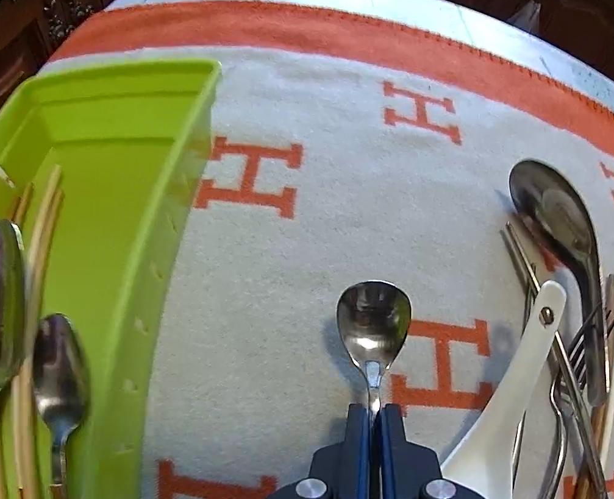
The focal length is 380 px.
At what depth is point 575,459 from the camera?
4.75 inches

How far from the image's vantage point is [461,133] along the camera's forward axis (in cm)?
20.4

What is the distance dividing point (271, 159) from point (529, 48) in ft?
1.024

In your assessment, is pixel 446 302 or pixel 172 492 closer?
pixel 172 492

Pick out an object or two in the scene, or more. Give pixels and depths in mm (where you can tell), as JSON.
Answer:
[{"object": "large steel spoon", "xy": [558, 220], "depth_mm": 157}, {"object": "fork", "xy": [555, 392], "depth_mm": 135}, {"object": "white ceramic spoon", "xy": [497, 415], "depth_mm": 118}, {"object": "cream blanket", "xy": [356, 214], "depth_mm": 168}, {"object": "green tray", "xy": [125, 251]}]

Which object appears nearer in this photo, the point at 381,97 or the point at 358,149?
the point at 358,149

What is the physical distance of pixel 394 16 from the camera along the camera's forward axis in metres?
0.277

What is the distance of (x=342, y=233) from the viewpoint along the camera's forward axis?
0.535ft

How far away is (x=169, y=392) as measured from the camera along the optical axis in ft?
0.417

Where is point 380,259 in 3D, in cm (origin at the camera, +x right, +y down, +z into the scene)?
(3.1, 0.4, 15.9)

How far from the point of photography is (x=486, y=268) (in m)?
0.162

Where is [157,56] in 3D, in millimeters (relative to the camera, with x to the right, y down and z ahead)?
(-105, -135, 218)

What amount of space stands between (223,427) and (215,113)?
0.155m

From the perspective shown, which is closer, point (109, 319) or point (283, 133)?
point (109, 319)

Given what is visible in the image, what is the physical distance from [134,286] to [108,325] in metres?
0.049

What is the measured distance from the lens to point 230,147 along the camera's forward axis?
182 millimetres

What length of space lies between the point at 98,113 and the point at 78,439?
15.0cm

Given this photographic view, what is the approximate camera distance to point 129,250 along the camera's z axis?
151mm
